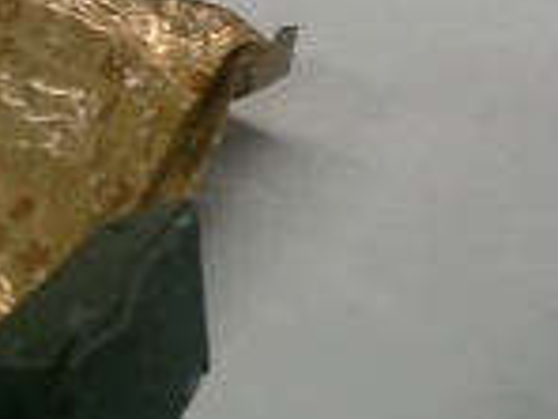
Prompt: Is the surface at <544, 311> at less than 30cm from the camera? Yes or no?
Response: yes

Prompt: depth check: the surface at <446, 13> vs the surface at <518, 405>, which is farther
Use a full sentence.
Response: Seen from the camera, of the surface at <446, 13> and the surface at <518, 405> the further one is the surface at <446, 13>.

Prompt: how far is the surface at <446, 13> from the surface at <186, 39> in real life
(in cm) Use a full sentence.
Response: The distance from the surface at <186, 39> to the surface at <446, 13> is 7.0cm.

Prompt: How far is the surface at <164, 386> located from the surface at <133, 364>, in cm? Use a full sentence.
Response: Measured in 3D, the distance from the surface at <164, 386> to the surface at <133, 364> is 0.8cm.

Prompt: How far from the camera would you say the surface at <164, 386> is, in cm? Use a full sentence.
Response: In this image, the depth of the surface at <164, 386> is roughly 8.6cm.

